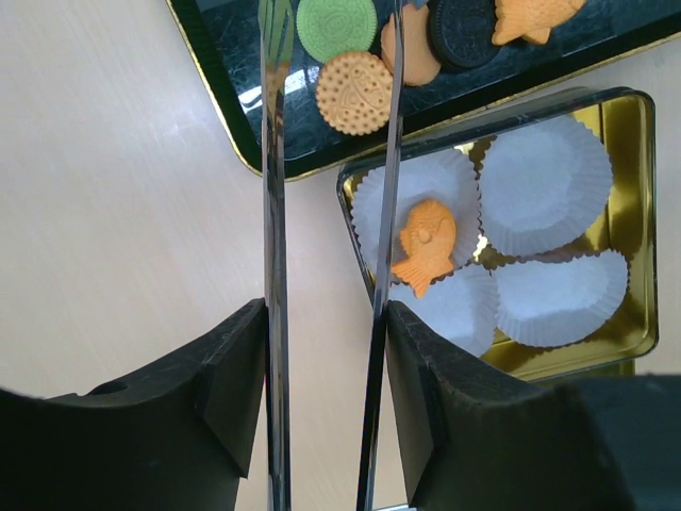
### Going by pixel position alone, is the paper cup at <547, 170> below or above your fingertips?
The paper cup at <547, 170> appears above the fingertips in the image.

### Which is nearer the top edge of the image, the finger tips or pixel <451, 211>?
Pixel <451, 211> is nearer the top of the image than the finger tips.

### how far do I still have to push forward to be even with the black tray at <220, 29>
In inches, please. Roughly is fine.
7 inches along the approach axis.

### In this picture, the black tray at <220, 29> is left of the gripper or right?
I'm going with left.

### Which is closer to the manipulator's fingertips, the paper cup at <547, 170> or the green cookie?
The green cookie is closer.

